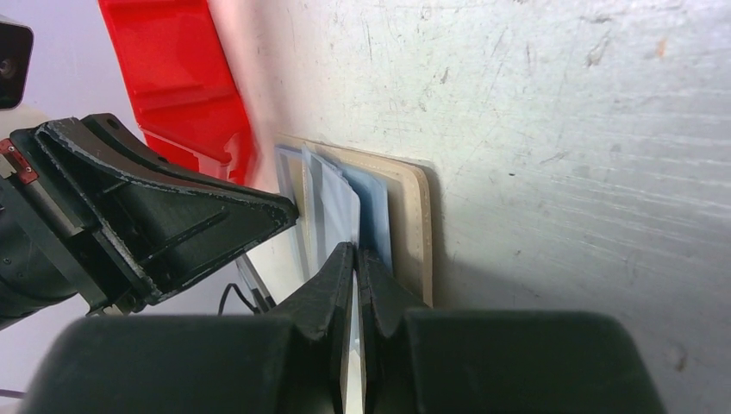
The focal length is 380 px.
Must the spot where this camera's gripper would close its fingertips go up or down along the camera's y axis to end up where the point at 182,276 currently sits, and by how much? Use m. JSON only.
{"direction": "down", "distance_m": 0.020}

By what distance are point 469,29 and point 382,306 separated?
0.207ft

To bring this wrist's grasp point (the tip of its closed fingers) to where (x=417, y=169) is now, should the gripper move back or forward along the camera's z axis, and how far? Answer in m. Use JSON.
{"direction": "back", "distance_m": 0.040}

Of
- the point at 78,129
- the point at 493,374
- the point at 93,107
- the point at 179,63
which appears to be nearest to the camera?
the point at 493,374

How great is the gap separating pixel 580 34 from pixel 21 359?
902mm

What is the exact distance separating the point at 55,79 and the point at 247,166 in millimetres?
490

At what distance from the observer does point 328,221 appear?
177mm

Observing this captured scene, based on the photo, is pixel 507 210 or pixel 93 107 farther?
pixel 93 107

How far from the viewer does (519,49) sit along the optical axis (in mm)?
71

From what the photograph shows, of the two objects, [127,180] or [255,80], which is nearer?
[127,180]

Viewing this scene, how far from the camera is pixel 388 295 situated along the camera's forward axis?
0.091 metres

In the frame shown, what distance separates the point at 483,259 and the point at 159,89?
10.87 inches

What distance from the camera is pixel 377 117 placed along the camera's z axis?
125 millimetres

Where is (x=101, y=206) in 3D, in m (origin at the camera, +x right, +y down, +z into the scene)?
(-0.128, 0.000, 0.181)

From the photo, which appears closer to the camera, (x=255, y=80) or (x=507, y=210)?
(x=507, y=210)

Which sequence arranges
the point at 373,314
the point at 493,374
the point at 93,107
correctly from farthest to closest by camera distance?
the point at 93,107
the point at 373,314
the point at 493,374

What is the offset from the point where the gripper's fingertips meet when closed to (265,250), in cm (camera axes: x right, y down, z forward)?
(-10.7, 3.2, 27.7)

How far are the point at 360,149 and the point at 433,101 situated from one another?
0.161ft

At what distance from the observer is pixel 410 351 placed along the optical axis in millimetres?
32

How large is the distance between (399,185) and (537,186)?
0.158ft

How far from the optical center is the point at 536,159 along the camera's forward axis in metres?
0.074

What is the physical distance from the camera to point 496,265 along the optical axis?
0.308ft

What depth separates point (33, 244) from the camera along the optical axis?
0.179m

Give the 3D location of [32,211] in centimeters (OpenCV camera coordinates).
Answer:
(-14.9, 0.2, 16.6)

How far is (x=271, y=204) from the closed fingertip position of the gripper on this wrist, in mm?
78

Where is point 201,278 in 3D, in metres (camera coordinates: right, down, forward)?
(-0.087, 0.039, 0.200)

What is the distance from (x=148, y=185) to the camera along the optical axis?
0.183 m
